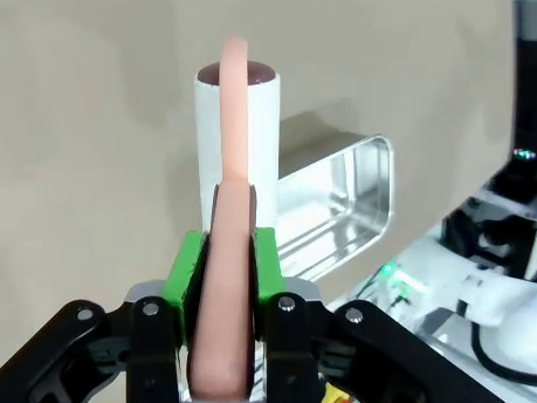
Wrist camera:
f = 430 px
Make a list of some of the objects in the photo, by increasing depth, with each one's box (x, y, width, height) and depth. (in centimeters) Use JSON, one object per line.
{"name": "white cylindrical cup", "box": [194, 61, 86, 170], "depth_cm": 20.5}
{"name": "silver metal tray", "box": [276, 132, 118, 148], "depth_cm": 47.7}

